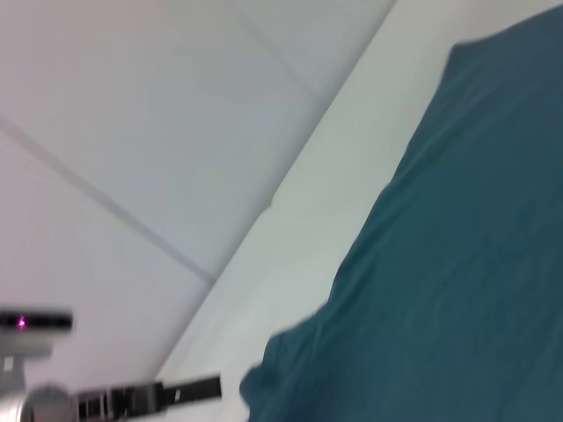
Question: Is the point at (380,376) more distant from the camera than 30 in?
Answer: No.

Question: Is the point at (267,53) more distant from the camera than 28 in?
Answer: Yes.

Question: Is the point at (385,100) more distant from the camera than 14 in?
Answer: Yes.

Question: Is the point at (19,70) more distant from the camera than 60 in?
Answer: No.

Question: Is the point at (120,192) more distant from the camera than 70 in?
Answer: No.

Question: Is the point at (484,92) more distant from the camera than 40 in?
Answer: No.

